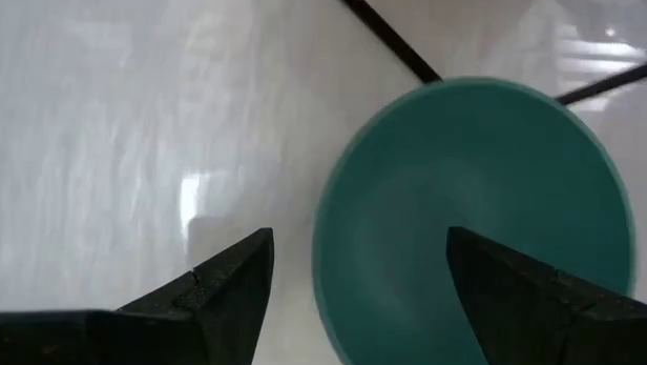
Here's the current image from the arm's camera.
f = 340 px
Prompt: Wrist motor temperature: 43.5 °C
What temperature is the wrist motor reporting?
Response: 43.5 °C

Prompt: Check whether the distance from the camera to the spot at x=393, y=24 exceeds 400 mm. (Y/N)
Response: N.

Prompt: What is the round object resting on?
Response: A pale, shiny surface

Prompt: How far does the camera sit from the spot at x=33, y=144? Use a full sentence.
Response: The depth of the spot at x=33, y=144 is 181 mm.

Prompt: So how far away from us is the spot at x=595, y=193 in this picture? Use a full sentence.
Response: Looking through the camera, the spot at x=595, y=193 is about 167 mm away.

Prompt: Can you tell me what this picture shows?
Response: A round teal-green dish sits on a pale, shiny surface, with black gripper fingers at the bottom and dark strips near the top.

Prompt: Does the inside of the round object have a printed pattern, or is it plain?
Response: It's plain

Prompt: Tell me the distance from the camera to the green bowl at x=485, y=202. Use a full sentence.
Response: The z-distance from the camera to the green bowl at x=485, y=202 is 207 mm.

